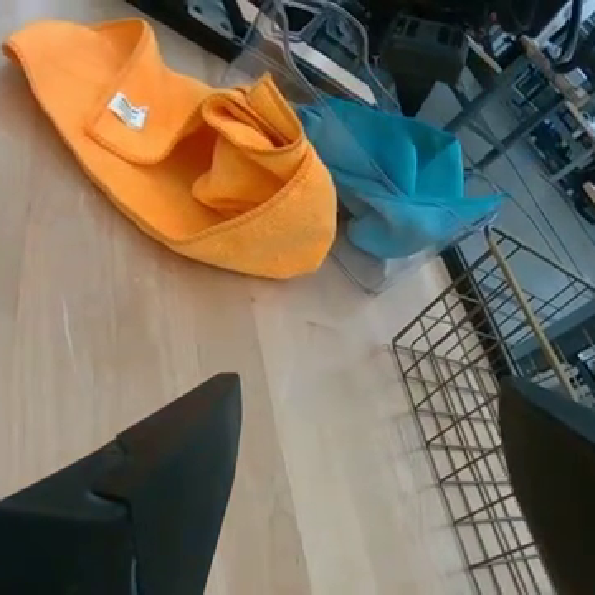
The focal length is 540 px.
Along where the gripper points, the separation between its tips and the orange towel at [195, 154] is 270 mm.
